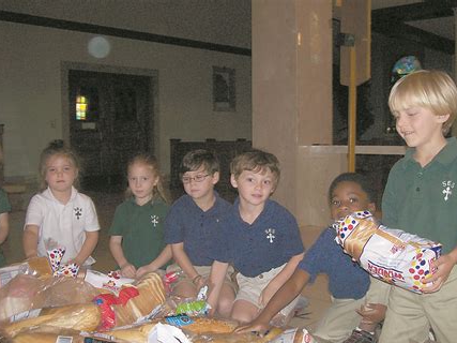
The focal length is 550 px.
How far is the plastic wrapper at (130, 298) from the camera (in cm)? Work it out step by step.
Edges: (99, 315), (165, 288)
Physical size: about 30.9 cm
Size in the image = sqrt((165 - 99)^2 + (315 - 288)^2) = 71 px
Distance = focal length * physical size / size in the image = 550 * 30.9 / 71 = 239.4 cm
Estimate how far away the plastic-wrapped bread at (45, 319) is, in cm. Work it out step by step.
Edges: (2, 326), (100, 319)
Physical size: about 34.8 cm
Size in the image = sqrt((100 - 2)^2 + (326 - 319)^2) = 98 px
Distance = focal length * physical size / size in the image = 550 * 34.8 / 98 = 195.3 cm
